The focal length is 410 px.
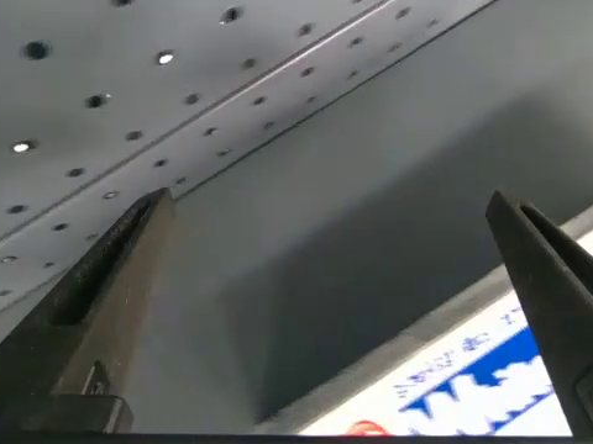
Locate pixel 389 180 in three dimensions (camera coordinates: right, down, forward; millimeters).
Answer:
(44, -19, 189)

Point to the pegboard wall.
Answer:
(50, 85)

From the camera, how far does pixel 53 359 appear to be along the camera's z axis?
2.68 inches

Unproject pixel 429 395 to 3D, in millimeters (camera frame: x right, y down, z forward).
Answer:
(46, 60, 136)

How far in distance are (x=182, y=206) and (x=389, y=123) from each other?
0.359 ft

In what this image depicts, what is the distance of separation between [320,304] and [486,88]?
13.6 centimetres

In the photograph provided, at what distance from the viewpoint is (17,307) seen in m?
0.193

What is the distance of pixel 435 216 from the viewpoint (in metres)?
0.186

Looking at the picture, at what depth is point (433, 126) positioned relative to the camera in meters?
0.194

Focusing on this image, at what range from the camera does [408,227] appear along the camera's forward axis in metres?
0.185

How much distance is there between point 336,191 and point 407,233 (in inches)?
1.49

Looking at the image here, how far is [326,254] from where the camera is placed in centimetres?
18.6

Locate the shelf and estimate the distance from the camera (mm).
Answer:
(372,185), 189 mm

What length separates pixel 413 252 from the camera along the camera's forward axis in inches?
7.22

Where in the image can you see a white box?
(465, 378)

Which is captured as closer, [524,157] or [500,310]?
[500,310]

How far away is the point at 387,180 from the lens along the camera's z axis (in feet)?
0.621
